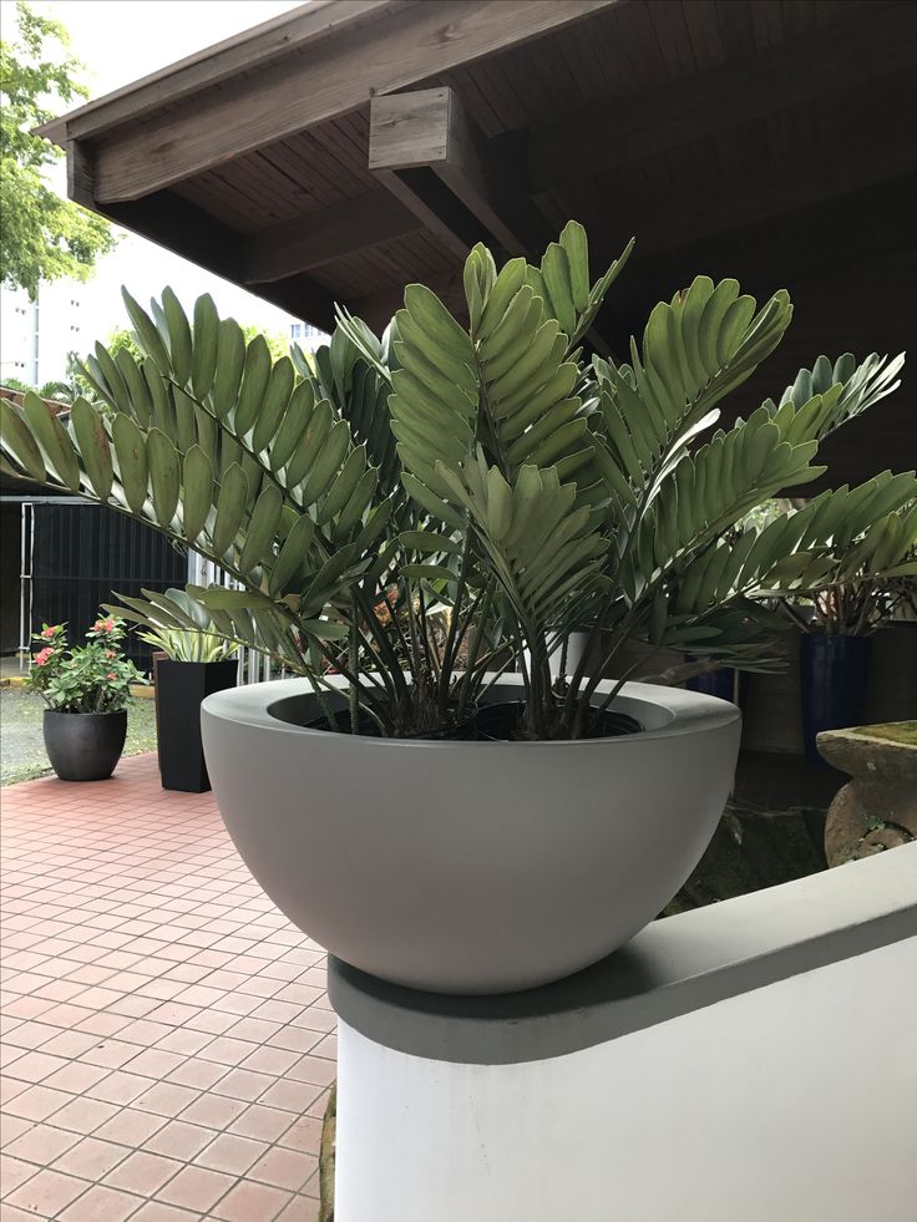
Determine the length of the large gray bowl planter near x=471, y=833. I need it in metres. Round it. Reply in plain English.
The real-world length of the large gray bowl planter near x=471, y=833 comes to approximately 0.8 metres.
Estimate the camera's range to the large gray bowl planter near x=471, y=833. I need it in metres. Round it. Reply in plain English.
The large gray bowl planter near x=471, y=833 is at a depth of 2.1 metres.
